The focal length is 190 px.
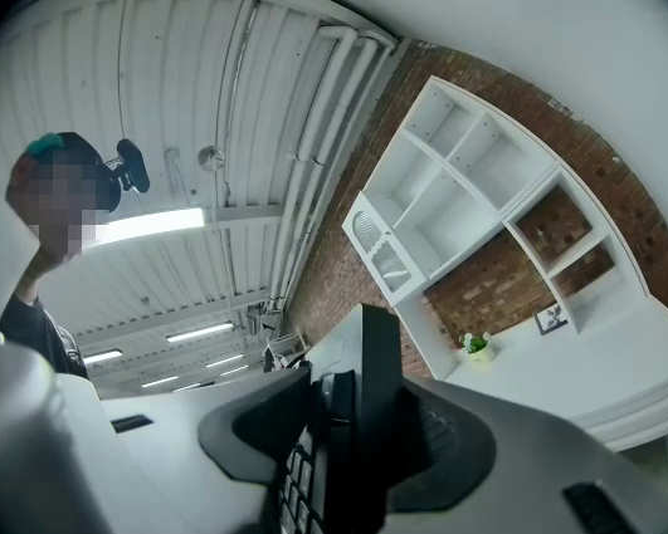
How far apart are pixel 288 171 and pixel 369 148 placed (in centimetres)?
91.9

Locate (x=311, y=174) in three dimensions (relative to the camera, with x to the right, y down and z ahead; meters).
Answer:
(-0.210, -0.835, 1.629)

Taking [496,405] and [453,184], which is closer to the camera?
[496,405]

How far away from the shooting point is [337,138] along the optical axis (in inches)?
55.64

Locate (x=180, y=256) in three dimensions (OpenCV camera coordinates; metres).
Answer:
(-2.046, -0.152, 2.201)

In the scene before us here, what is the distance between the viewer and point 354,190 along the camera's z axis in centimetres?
163.2

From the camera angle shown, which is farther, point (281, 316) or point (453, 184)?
point (281, 316)

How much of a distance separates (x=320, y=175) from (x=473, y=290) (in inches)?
58.57

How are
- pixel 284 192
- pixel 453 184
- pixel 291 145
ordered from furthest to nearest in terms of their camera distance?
pixel 284 192 > pixel 291 145 > pixel 453 184

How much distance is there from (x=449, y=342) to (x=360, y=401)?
1301 millimetres

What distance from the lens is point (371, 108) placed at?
1257mm

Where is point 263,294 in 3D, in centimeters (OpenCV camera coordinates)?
(-146.1, 56.2, 382.7)

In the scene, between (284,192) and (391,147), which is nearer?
(391,147)

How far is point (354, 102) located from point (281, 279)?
257.3 centimetres

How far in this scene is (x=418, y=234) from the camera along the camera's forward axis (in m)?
1.02

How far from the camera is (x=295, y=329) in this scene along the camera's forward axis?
4031 millimetres

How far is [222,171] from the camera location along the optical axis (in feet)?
5.21

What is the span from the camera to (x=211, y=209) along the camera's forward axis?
5.298ft

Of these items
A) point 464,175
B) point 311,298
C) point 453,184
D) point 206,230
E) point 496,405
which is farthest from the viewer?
point 311,298

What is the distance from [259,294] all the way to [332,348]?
4.04 m

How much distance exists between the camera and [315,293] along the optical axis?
2770 mm

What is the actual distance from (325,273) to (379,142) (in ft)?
5.12

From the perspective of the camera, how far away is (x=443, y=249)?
94.9 cm
